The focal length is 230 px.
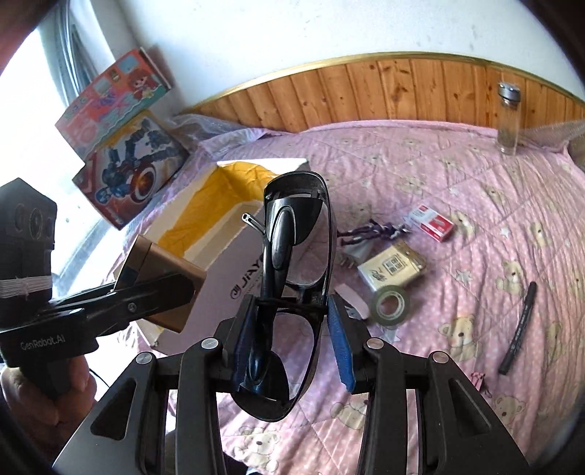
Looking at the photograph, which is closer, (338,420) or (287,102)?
(338,420)

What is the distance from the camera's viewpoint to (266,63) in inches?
21.90

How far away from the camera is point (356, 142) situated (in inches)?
21.35

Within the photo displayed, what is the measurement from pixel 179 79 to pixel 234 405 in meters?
1.092

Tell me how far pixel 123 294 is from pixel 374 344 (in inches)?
4.61

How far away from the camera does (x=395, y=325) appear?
0.749 feet

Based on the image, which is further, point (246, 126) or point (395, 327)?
point (246, 126)

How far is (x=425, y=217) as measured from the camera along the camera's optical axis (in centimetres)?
29.5

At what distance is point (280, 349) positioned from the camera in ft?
0.841

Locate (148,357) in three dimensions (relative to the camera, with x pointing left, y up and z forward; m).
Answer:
(0.053, -0.043, 0.064)

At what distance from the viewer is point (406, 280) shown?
23.9cm

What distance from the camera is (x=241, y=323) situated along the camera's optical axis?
92mm

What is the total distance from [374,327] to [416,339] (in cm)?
5.3

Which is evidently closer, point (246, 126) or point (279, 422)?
point (279, 422)

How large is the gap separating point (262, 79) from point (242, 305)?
76.0 cm

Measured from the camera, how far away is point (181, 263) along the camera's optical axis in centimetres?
11.5

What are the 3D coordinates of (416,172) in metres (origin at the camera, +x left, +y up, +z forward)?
(-0.256, 0.141, 0.389)

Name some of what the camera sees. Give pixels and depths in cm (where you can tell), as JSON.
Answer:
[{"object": "tape roll", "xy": [391, 305], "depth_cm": 24.1}, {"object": "black pen", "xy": [519, 329]}, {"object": "staple box", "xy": [431, 223], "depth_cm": 28.2}, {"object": "wooden headboard", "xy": [402, 91], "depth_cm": 46.4}, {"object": "glass bottle", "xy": [508, 121]}, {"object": "card pack", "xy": [393, 269], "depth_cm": 25.2}]
